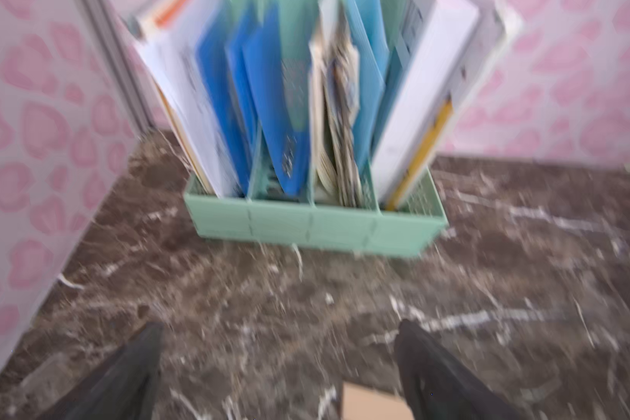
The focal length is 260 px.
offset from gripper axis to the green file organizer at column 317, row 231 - Right by 0.051 m / down by 0.116 m.
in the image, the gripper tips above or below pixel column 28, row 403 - Above.
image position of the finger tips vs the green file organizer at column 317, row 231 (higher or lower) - Lower.
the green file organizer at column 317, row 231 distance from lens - 0.348 m.
